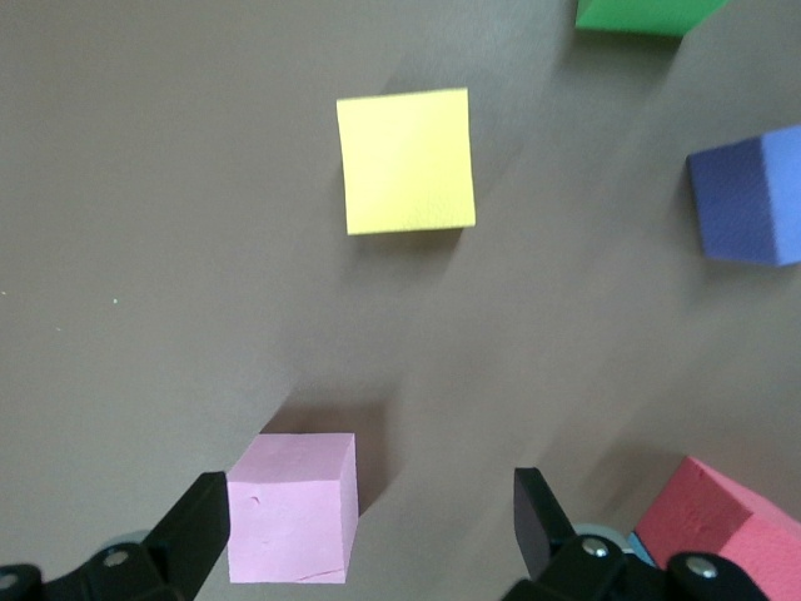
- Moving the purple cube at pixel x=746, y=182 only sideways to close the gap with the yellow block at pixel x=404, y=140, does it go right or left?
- Left.
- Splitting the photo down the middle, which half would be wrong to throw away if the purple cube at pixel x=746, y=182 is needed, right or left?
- Right.
